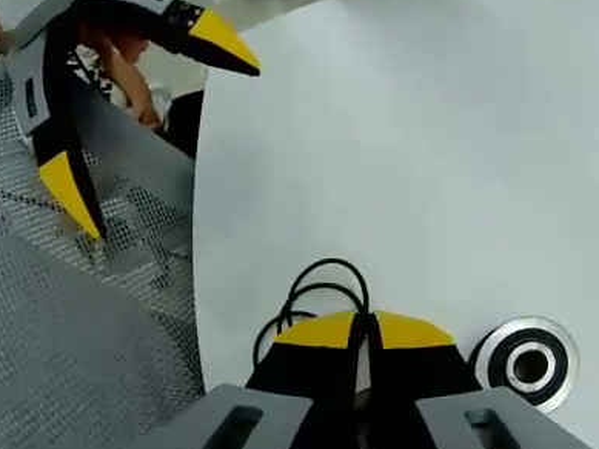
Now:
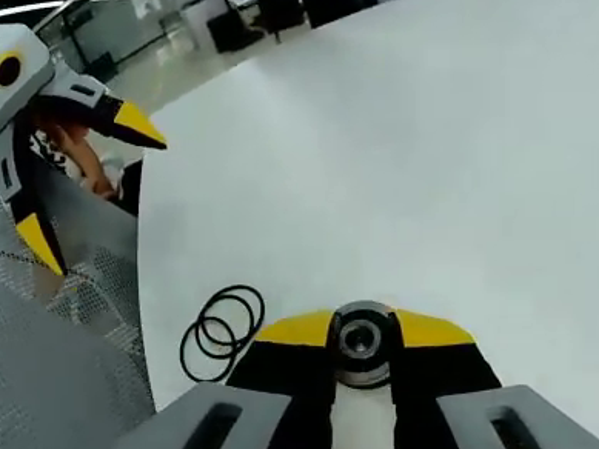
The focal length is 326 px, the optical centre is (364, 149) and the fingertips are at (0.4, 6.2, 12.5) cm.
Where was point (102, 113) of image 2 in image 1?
[173, 21]
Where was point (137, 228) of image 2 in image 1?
[195, 172]
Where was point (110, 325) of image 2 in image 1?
[150, 286]
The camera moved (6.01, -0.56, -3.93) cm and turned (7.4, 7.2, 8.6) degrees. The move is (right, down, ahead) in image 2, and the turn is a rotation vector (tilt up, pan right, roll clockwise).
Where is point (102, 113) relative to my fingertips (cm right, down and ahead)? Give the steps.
In image 1: (173, 21)
Lens distortion: too large to triangulate
Estimated depth ≈ 18.7 cm
Right of the camera ≈ -19.9 cm
Down from the camera ≈ -2.8 cm
From the fingertips = (right, down, depth) - fingertips = (-19.9, -2.8, 18.7) - (0.4, 6.2, 12.5) = (-20.3, -9.0, 6.2) cm
Would closing now pinch that exact spot? no
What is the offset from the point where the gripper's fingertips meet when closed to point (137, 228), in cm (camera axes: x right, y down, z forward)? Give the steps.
In image 1: (195, 172)
Lens distortion: too large to triangulate
Estimated depth ≈ 24.8 cm
Right of the camera ≈ -21.5 cm
Down from the camera ≈ 7.5 cm
From the fingertips = (right, down, depth) - fingertips = (-21.5, 7.5, 24.8) - (0.4, 6.2, 12.5) = (-21.9, 1.3, 12.3) cm
Would closing now pinch that exact spot? no
